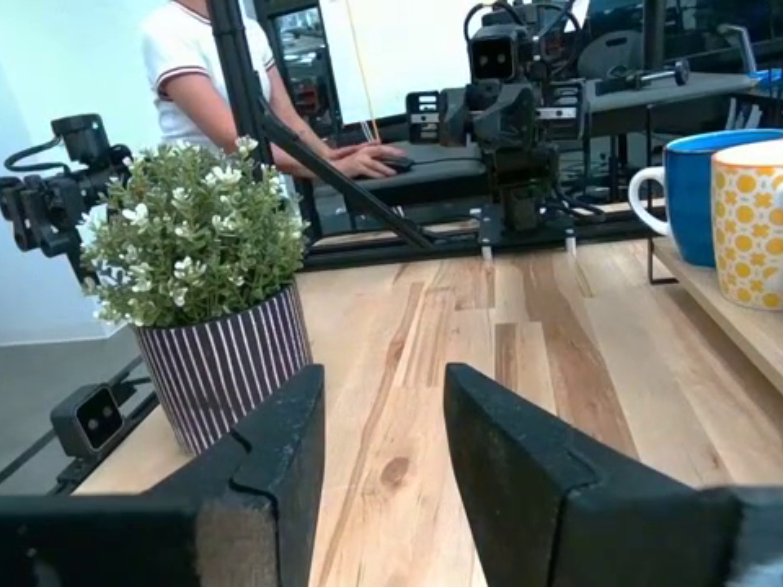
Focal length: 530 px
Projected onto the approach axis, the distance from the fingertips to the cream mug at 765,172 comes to 24.5cm.
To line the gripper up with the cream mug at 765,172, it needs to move 26.0cm to the right.
